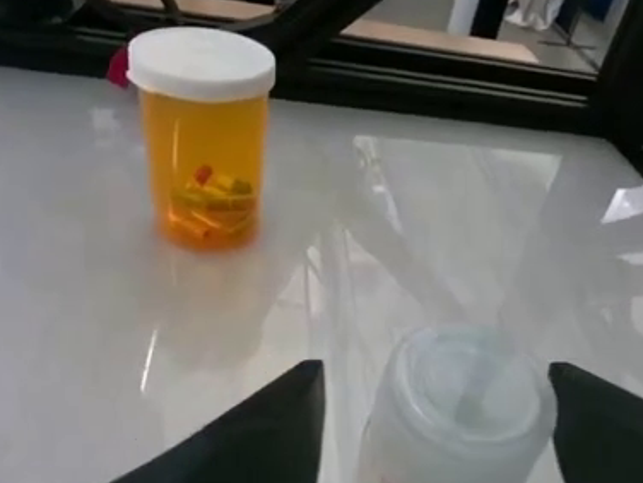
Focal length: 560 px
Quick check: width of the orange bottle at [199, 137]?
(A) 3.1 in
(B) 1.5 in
B
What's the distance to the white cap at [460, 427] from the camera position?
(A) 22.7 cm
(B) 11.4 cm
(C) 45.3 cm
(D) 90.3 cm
B
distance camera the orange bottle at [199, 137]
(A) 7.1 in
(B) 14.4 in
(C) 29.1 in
A
